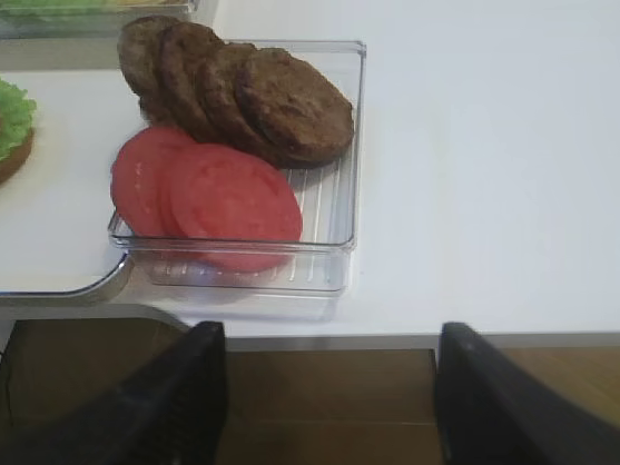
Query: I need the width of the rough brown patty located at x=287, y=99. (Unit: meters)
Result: 0.088 meters
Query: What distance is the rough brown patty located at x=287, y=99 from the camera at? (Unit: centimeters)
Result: 37.0 centimeters
